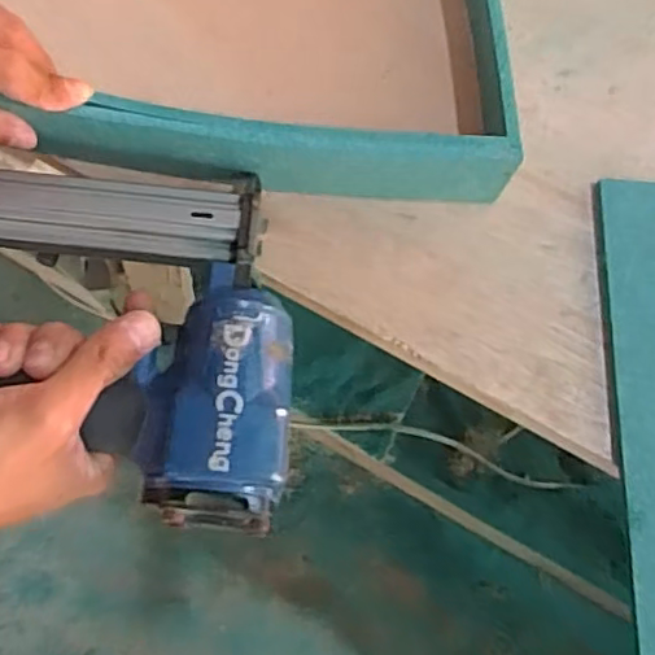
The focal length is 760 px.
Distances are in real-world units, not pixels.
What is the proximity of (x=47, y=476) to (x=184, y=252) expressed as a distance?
12.5cm

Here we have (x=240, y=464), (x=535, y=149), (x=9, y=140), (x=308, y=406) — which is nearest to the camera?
(x=240, y=464)

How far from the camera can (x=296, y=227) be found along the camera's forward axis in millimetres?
408

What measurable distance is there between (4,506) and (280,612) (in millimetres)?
860

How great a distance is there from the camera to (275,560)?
112.8cm

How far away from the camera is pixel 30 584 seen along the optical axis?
1.072m

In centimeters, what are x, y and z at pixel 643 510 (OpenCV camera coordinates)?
(14.5, 8.3, 38.4)

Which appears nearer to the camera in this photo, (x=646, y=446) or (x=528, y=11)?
(x=646, y=446)

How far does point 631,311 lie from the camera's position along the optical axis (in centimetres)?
41.1

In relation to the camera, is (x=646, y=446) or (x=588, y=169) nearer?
(x=646, y=446)

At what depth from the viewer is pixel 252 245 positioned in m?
0.374

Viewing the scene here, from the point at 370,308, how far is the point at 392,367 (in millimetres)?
594

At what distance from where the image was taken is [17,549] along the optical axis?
3.608 ft

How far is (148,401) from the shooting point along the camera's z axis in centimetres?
34.1

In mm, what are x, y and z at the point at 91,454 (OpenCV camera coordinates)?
(-108, 57, 347)

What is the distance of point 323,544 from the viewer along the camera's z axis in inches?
44.75

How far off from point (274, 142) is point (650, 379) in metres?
0.219

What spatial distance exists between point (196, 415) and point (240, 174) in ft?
0.449

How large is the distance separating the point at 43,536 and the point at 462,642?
603 millimetres

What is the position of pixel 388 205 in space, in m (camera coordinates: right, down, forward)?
(0.033, -0.068, 0.420)

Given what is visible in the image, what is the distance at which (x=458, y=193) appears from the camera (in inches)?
16.16

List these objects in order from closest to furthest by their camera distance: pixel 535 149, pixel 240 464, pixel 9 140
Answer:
pixel 240 464
pixel 9 140
pixel 535 149

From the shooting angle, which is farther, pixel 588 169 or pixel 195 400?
pixel 588 169
